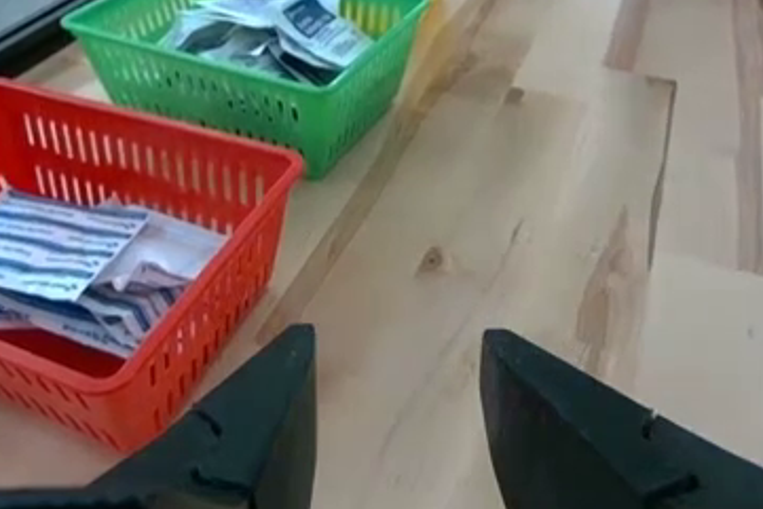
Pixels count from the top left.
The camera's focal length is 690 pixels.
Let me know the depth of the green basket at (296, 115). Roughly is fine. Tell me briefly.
Somewhere near 31 centimetres.
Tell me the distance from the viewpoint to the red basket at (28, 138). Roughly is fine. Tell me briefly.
29 centimetres, roughly.
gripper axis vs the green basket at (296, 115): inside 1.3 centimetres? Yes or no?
no
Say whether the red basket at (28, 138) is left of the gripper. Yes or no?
yes
